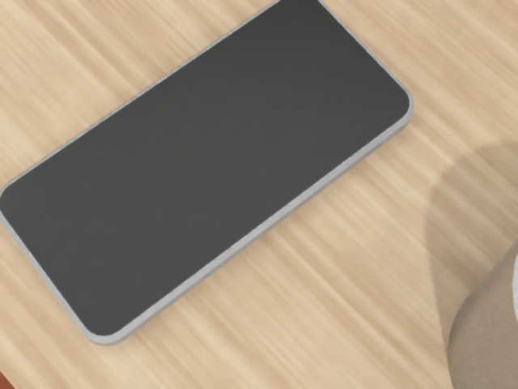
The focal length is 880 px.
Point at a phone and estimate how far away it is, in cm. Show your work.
Position in the image: (201, 165)
Edges: (42, 279), (359, 40)
Span in the image = sqrt((359 - 42)**2 + (279 - 40)**2) = 397 px
Real span ~ 14.2 cm
Depth = focal length * real span / span in the image = 880 * 14.2 / 397 = 31.5 cm
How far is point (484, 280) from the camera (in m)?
0.262
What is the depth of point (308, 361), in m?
0.289
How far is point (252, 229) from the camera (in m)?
0.297
